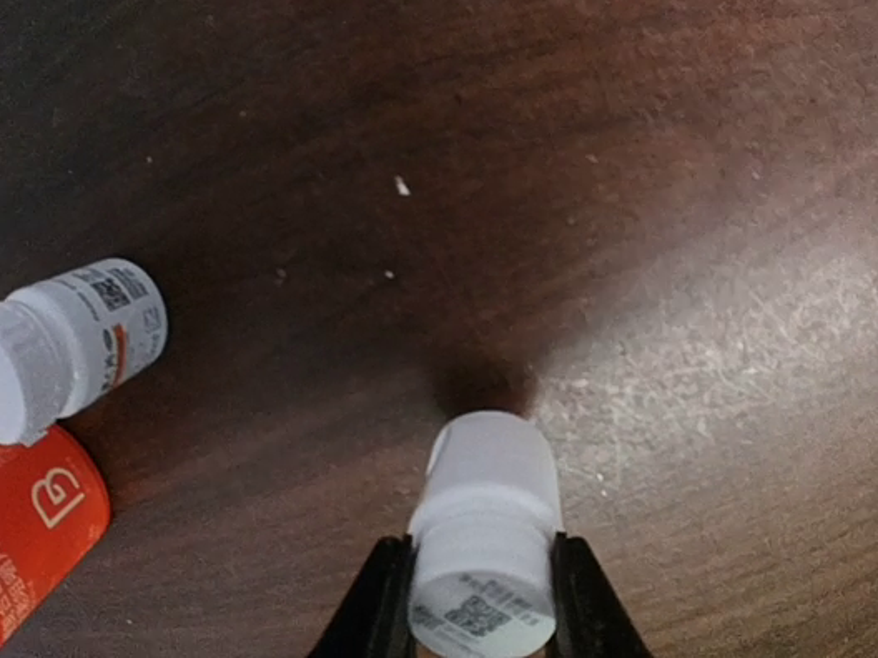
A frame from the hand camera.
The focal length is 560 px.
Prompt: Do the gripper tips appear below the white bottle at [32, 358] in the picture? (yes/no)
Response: yes

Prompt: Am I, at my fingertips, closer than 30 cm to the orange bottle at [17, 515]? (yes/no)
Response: yes

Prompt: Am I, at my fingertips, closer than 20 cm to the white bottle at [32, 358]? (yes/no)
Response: yes

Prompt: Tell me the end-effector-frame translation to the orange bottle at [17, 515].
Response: left by 13.5 cm, down by 2.5 cm and forward by 1.2 cm

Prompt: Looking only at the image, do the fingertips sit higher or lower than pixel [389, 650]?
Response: higher

